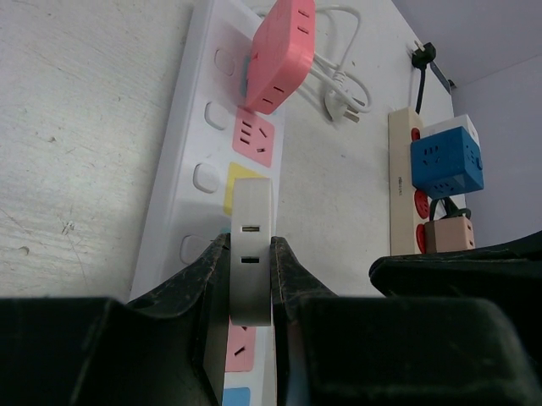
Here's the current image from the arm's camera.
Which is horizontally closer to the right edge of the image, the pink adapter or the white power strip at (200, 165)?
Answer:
the pink adapter
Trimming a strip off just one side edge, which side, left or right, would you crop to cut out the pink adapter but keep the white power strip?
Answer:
right
